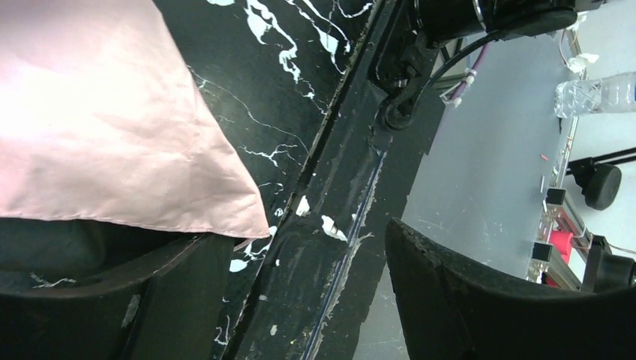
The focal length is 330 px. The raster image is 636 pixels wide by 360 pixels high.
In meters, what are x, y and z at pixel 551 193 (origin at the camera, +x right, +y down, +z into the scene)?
(0.439, 0.018, 0.588)

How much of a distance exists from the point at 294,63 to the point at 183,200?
0.440 feet

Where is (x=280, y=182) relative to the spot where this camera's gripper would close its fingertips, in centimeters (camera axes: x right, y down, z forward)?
(-2.0, -1.8, 8.2)

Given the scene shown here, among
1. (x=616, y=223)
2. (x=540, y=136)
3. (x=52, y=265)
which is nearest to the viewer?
(x=52, y=265)

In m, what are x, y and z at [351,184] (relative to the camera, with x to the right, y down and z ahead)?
(0.033, 0.001, 0.276)

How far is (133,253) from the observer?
0.564 ft

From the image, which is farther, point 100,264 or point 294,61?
point 294,61

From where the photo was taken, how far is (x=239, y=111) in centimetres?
20.9

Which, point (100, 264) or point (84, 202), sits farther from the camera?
point (100, 264)

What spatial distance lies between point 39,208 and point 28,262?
0.033 meters

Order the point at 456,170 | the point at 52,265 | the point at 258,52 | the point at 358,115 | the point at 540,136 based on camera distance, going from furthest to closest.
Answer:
the point at 540,136
the point at 456,170
the point at 358,115
the point at 258,52
the point at 52,265

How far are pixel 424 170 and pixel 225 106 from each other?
0.733 feet

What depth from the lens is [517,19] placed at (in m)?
0.236

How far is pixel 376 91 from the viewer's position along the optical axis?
0.287 metres

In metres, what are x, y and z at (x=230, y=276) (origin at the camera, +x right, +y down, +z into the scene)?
(-0.054, 0.061, 0.213)

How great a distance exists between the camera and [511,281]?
7.7 centimetres

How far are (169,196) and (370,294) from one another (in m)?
0.216

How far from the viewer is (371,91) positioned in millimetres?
283

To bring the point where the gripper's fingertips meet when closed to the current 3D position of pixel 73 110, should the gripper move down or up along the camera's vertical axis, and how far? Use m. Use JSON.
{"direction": "up", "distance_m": 0.047}

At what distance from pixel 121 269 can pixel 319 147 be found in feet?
0.602

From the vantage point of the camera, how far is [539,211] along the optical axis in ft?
1.879

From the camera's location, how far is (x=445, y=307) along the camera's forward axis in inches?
3.23

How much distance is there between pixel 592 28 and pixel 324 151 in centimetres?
77.2

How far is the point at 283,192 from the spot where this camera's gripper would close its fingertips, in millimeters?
87

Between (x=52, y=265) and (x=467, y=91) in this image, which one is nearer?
(x=52, y=265)

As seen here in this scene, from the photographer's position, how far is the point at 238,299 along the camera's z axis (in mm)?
218

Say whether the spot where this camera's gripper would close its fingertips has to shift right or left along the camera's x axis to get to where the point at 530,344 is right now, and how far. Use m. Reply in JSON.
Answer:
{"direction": "right", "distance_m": 0.040}
